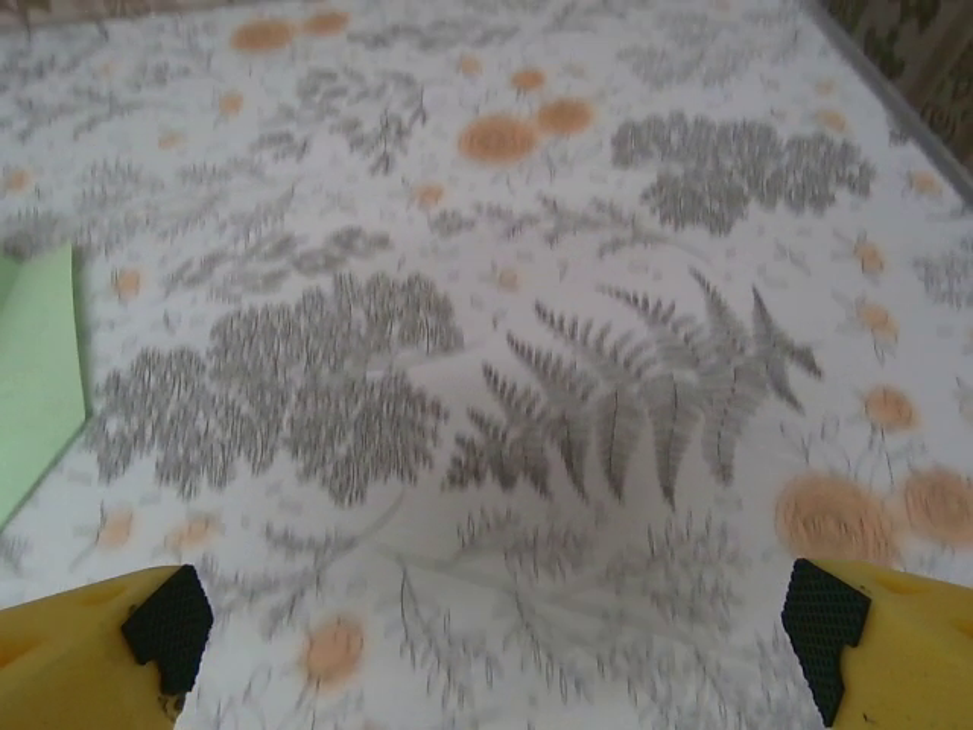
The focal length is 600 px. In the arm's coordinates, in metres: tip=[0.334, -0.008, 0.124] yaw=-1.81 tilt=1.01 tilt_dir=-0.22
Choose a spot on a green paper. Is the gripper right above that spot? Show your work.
Green paper: pixel (41, 391)
Spot straight below the gripper: (509, 668)
Offset right in the image: about -0.190 m
Offset up in the image: about 0.104 m
Image right, in the arm's axes = (cos(yaw), sin(yaw)) = (cos(-1.81), sin(-1.81)) = (-0.237, -0.972)
Image up, in the arm's axes = (-sin(yaw), cos(yaw)) = (0.972, -0.237)
Move = offset right * image right + offset up * image up = -0.190 * (-0.237, -0.972) + 0.104 * (0.972, -0.237) = (0.146, 0.160) m
Goal = tip + move = (0.334, -0.008) + (0.146, 0.160) = (0.480, 0.152) m
Length of the move = sqrt(0.146^2 + 0.160^2) = 0.217 m
Lined up (within 0.02 m)? 0.217 >= 0.02, so no
